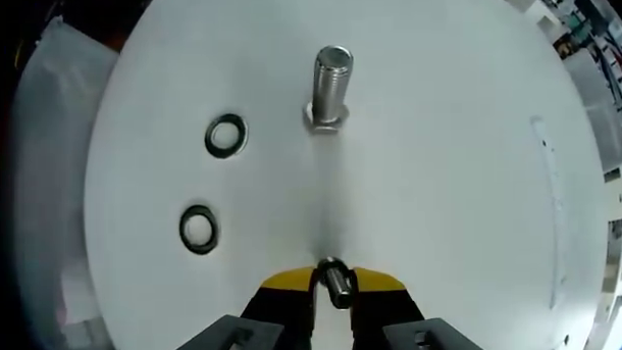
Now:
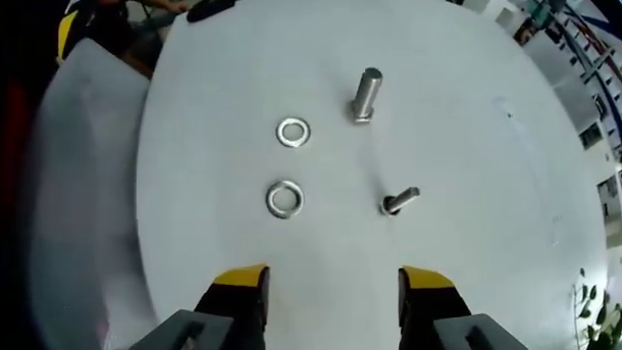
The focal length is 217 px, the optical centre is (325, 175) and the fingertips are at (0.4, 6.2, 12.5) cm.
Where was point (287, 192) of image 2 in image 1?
[202, 221]
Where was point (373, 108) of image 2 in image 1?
[347, 110]
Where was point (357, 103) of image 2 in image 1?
[317, 103]
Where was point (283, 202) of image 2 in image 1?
[197, 234]
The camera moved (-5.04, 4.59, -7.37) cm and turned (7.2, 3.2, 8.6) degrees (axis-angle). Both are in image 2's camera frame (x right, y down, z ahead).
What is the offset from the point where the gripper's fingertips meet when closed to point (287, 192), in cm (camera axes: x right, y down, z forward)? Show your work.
In image 1: (202, 221)
Lens distortion: too large to triangulate
Estimated depth ≈ 19.7 cm
Right of the camera = (x - centre x) · depth / focal length = (287 - 325) · 19.7 / 217 = -3.4 cm
Down from the camera = (y - centre y) · depth / focal length = (192 - 175) · 19.7 / 217 = 1.5 cm
Offset = (right, down, depth) - fingertips = (-3.4, 1.5, 19.7) - (0.4, 6.2, 12.5) = (-3.8, -4.7, 7.2) cm
Between the fingers? no
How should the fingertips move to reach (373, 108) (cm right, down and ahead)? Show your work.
In image 1: (347, 110)
Lens distortion: small
With the camera's turn undone = (347, 110) rotated by (-7.2, -3.2, -8.6) degrees = (327, 137)
Parallax in x = 327 - 373 = -46 px
Pixels from centre = 327 - 325 = 2 px
Depth = (focal length · move right - pixels from centre · move ahead) / parallax = (217 · (-5.04) - 2 · (-7.37)) / (-46) = (-1093.68 - (-14.74)) / (-46) = -1078.94 / (-46) = 23.5 cm
Right of the camera ≈ 5.5 cm
Down from the camera ≈ -7.6 cm
Offset = (right, down, depth) - fingertips = (5.5, -7.6, 23.5) - (0.4, 6.2, 12.5) = (5.1, -13.8, 11.0) cm
Between the fingers? no
